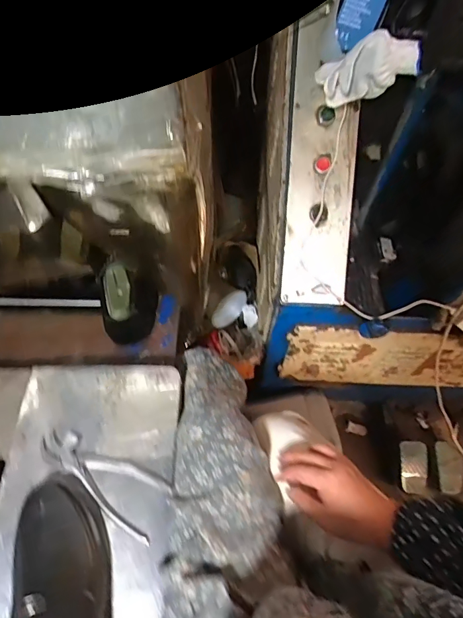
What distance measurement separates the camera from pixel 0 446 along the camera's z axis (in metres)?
0.60

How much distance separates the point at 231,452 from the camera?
1.781 feet

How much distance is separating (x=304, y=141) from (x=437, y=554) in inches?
26.90

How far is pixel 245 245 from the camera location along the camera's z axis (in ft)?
4.22

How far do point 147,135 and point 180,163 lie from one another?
48mm

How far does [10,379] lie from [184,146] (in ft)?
1.48

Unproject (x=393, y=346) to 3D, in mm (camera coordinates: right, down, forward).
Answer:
(371, 85, 988)

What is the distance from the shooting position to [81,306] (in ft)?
2.76

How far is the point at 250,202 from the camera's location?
5.035ft

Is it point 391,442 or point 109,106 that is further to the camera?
point 391,442

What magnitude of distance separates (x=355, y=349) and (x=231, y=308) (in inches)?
13.08

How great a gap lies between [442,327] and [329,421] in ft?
1.54

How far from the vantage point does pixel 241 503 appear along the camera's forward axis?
0.52 m

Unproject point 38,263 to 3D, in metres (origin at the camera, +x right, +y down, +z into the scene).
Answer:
(-0.359, -0.084, 0.802)

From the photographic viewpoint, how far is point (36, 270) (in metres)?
0.80

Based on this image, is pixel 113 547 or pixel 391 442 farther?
pixel 391 442

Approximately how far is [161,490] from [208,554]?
0.12 m

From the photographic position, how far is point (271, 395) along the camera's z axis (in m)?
1.30

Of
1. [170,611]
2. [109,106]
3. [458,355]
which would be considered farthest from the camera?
[458,355]

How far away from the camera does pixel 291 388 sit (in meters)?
1.28

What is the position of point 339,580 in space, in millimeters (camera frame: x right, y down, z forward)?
(122, 307, 489)

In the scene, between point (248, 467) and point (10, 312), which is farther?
point (10, 312)

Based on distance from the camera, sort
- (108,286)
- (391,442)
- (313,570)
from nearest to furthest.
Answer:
(313,570), (108,286), (391,442)
